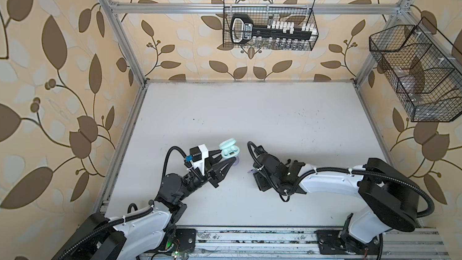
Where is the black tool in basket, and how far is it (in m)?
(243, 29), 0.848 m
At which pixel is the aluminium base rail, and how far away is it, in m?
(257, 250), 0.742 m
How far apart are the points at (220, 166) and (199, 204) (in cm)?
34.9
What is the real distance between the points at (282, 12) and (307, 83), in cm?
43.8
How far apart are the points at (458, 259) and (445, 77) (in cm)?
57.6
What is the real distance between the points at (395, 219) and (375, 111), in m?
0.82
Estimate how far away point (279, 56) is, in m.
1.14
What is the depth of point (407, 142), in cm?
91.7
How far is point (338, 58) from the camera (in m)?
1.14
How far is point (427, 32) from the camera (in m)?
0.80
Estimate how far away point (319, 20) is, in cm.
99.0
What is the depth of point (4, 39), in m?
0.54
